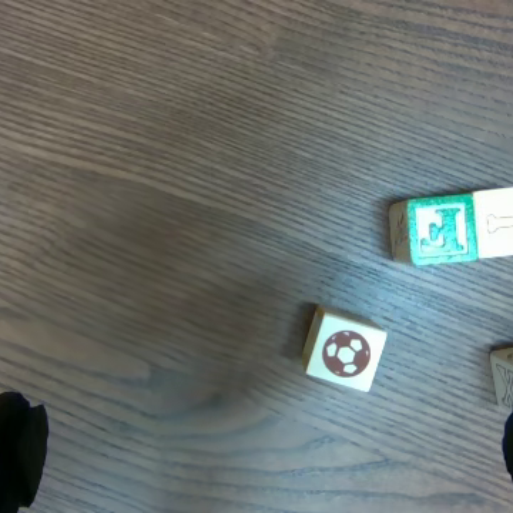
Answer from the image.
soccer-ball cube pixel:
x=342, y=351
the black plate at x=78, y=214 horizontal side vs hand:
no black plate in view
